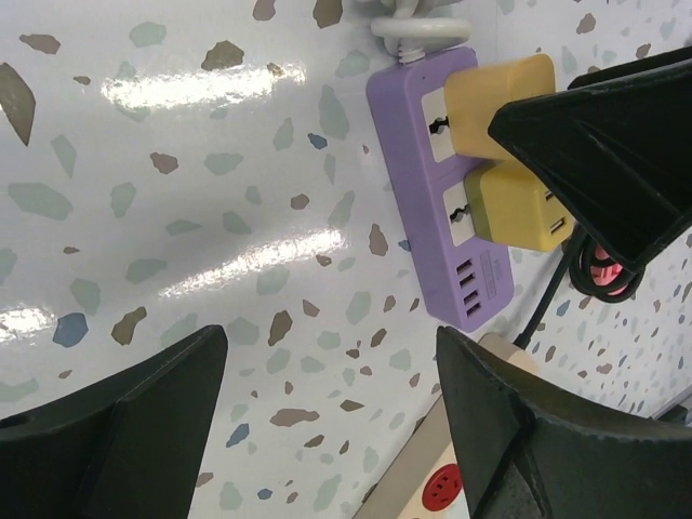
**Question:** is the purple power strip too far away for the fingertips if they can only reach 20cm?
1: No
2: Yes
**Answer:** 1

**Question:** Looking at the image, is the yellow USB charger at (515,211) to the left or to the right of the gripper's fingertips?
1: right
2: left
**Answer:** 1

